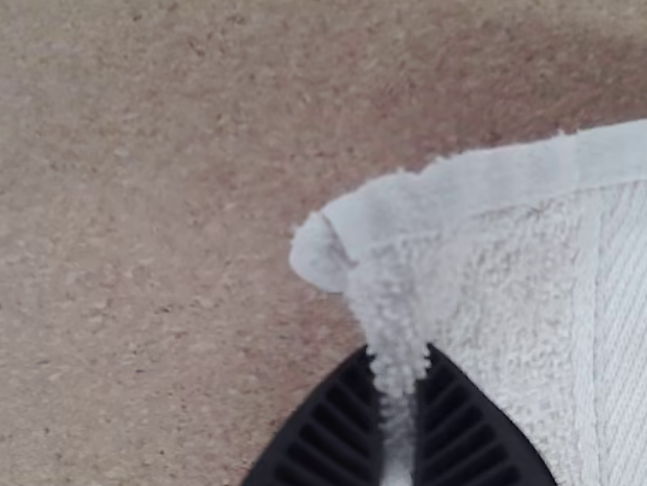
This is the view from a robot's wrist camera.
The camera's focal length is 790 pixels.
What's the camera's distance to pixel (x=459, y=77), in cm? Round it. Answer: Roughly 14 cm from the viewpoint.
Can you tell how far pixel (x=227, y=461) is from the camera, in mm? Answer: Estimated at 138 mm.
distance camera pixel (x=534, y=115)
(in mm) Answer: Around 137 mm.
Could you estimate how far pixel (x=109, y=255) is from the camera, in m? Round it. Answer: 0.14 m from the camera.
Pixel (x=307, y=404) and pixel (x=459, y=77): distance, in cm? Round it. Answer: My estimate is 6 cm.
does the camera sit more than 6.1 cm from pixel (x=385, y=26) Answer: Yes
